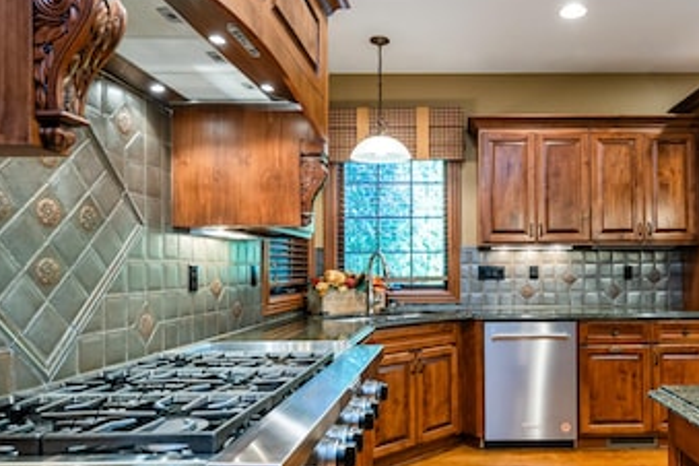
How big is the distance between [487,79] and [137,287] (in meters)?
3.11

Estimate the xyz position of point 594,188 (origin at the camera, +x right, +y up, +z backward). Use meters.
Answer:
(1.71, 0.31, -3.64)

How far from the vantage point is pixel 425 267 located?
4.18m

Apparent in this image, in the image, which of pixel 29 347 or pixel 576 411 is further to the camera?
pixel 576 411

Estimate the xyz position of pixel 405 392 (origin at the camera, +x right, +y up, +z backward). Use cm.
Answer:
(34, -93, -324)

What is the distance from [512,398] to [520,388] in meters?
0.08

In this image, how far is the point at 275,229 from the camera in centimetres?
240

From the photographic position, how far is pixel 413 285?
417cm

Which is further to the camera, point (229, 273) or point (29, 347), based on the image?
point (229, 273)

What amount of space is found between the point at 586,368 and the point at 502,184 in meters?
1.35

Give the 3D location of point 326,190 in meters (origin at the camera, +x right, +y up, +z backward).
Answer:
(-0.13, 0.31, -4.25)

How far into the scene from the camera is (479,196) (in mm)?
3798

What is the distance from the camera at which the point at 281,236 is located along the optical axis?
9.92 ft

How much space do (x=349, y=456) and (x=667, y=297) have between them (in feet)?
11.2

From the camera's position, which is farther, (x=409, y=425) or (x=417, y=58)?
(x=417, y=58)

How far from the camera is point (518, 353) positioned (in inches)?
135

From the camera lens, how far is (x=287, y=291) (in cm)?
357

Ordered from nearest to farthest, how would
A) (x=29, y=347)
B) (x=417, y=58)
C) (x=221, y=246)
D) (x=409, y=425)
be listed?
(x=29, y=347), (x=221, y=246), (x=409, y=425), (x=417, y=58)

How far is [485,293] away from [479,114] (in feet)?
4.42

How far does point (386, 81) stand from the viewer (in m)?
4.26

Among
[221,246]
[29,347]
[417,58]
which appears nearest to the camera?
[29,347]

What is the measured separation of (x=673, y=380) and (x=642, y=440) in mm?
438

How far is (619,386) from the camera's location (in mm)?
3308
